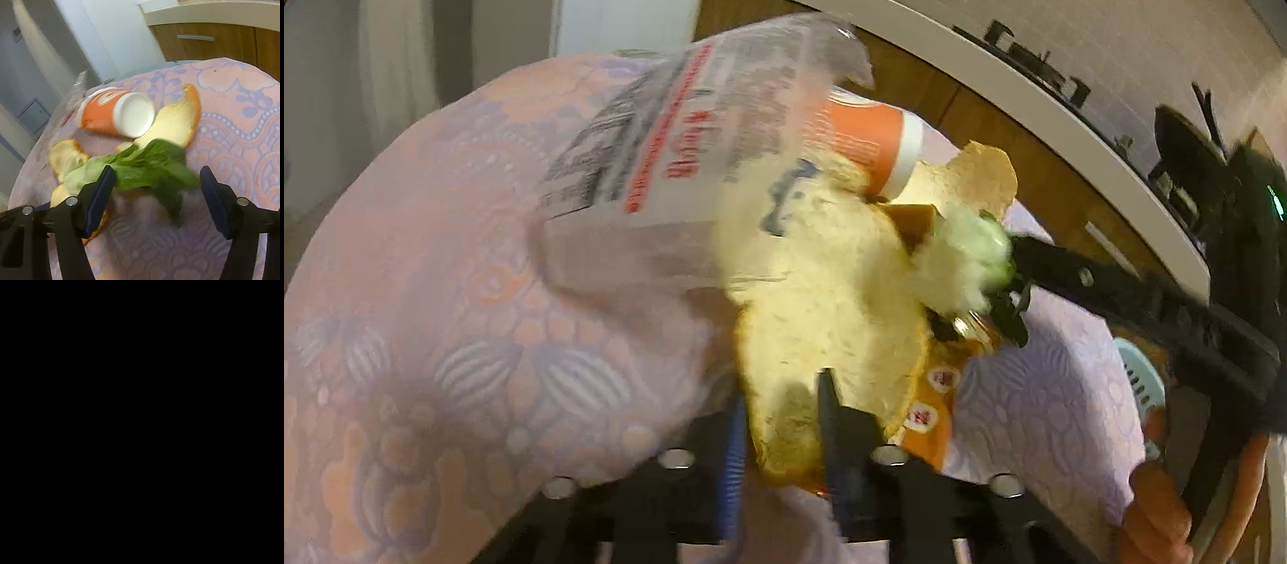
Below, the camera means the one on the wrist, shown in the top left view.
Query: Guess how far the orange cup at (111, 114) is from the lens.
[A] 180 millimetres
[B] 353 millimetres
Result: A
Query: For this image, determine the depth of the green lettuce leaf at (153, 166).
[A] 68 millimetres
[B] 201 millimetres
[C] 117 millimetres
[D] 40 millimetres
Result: C
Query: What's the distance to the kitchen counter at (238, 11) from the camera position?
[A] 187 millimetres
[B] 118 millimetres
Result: A
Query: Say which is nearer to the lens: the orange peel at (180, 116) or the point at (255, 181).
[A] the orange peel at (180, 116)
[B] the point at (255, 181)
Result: B
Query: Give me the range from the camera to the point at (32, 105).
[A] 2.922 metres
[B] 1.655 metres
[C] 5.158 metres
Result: B
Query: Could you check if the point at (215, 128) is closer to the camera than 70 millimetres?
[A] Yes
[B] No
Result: B
